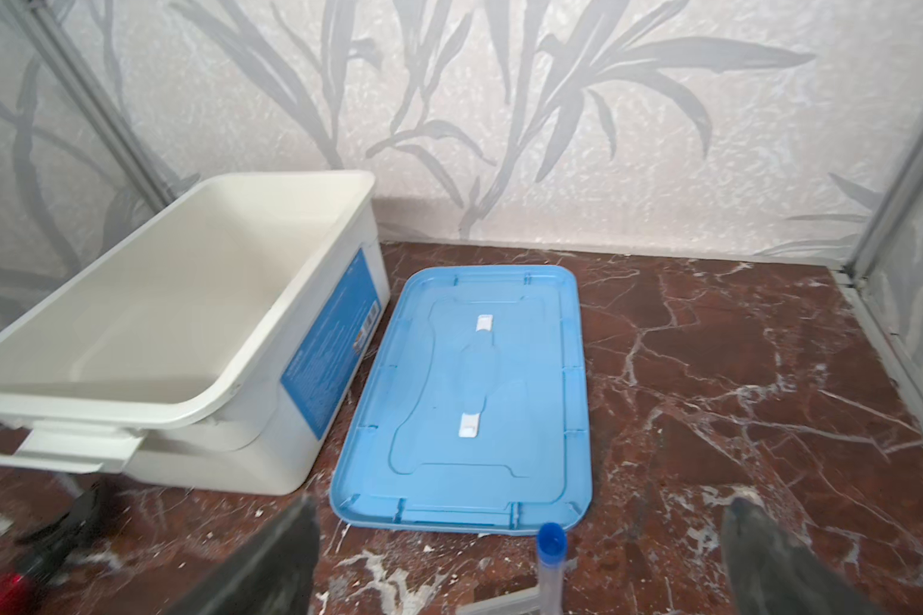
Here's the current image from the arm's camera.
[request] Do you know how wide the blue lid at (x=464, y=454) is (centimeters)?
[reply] 25.3cm
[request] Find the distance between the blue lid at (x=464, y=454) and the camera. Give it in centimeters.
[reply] 40.6cm
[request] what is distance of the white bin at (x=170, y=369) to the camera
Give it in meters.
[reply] 0.450m
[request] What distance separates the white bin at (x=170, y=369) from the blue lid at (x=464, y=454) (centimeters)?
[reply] 34.5cm
